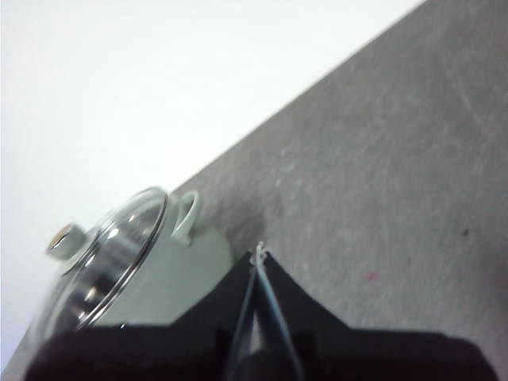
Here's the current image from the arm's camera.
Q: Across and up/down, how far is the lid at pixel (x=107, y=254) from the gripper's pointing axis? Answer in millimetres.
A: left 203 millimetres and down 183 millimetres
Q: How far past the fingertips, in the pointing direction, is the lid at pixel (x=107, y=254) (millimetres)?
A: 302 millimetres
